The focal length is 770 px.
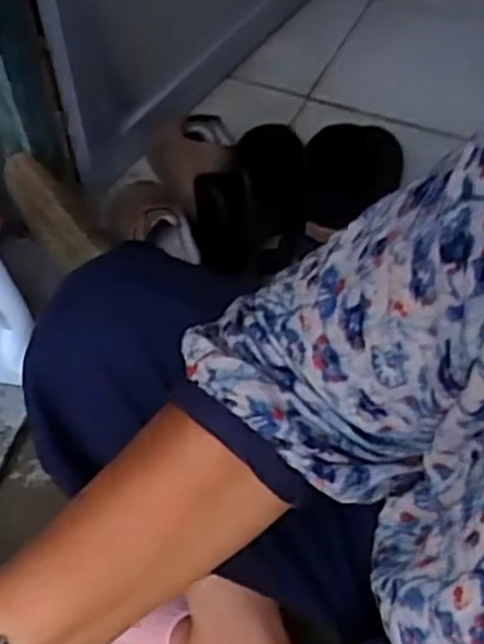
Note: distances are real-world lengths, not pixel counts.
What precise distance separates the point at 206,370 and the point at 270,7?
120.6 cm

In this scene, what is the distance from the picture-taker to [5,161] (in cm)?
100.3

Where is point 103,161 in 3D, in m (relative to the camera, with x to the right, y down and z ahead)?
(-0.212, -0.245, 1.183)

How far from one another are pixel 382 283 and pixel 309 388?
0.216ft

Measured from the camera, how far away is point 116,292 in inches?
19.05

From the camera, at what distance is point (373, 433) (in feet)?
1.183

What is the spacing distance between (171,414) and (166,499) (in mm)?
42

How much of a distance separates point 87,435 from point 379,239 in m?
0.238

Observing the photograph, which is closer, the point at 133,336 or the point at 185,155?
the point at 133,336

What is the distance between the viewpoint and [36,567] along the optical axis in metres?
0.321

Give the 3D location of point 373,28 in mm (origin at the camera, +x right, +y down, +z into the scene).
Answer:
(236, -535, 1495)

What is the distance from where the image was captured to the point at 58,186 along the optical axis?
41.03 inches

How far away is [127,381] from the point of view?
18.55 inches

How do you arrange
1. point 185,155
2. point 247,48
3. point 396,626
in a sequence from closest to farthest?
1. point 396,626
2. point 185,155
3. point 247,48

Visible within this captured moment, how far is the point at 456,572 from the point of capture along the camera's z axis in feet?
0.975

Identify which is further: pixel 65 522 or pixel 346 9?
pixel 346 9

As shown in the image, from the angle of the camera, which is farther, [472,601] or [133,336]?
[133,336]

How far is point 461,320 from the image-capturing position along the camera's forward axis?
0.934ft

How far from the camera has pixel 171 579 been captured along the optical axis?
0.351 meters

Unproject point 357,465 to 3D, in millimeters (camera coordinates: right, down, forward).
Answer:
(55, 69, 371)

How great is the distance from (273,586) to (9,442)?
1.581 ft

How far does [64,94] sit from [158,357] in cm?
70.2

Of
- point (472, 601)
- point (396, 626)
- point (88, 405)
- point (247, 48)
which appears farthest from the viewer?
point (247, 48)
